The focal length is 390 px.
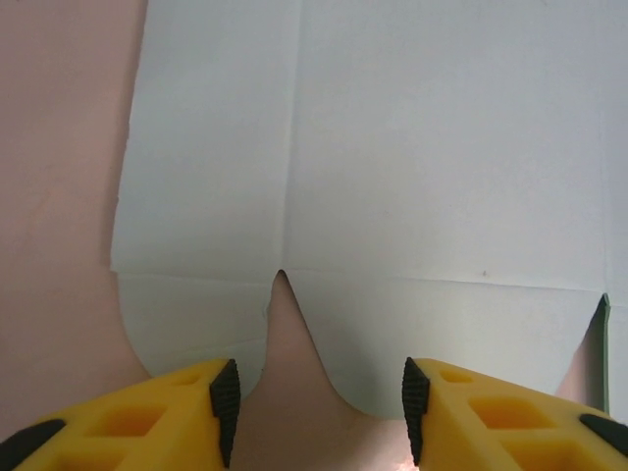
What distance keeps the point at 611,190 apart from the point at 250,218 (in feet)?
0.416

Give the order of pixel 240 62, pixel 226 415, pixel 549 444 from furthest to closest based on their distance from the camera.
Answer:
1. pixel 240 62
2. pixel 226 415
3. pixel 549 444

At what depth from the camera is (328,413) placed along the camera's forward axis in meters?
0.101

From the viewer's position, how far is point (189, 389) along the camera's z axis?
7.5cm

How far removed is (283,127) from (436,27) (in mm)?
64

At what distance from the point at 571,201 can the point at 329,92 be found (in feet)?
0.295

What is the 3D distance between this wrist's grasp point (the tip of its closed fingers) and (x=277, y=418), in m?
0.017

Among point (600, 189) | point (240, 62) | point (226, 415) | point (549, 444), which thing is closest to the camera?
point (549, 444)

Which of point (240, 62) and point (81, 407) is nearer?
point (81, 407)

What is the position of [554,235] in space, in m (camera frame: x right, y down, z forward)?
(0.079, 0.000, 0.126)

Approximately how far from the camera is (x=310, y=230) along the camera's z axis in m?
0.106

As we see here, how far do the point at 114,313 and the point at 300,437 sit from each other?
0.183 ft

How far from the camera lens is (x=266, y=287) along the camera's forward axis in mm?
101

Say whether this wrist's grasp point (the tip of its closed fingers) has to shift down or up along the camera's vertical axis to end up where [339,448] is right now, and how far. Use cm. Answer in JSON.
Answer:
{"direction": "down", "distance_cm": 2.1}

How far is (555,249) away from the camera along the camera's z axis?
0.126 metres

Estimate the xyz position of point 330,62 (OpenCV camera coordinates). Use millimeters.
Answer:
(5, -51, 114)

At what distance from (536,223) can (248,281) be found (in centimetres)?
9.4

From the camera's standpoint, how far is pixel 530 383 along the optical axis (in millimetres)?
117

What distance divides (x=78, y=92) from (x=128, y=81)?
1.2cm

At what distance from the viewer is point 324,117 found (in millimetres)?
111

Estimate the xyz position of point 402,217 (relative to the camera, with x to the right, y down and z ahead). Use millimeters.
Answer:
(26, -5, 113)

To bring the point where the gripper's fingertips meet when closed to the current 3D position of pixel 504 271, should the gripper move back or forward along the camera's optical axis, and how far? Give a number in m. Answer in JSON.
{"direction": "forward", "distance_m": 0.026}

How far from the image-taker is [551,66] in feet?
0.444

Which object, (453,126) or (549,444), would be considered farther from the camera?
(453,126)

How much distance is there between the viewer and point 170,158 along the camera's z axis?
9.9 cm

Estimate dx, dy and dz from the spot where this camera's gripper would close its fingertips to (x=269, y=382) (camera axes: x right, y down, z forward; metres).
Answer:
(-0.013, 0.003, 0.005)
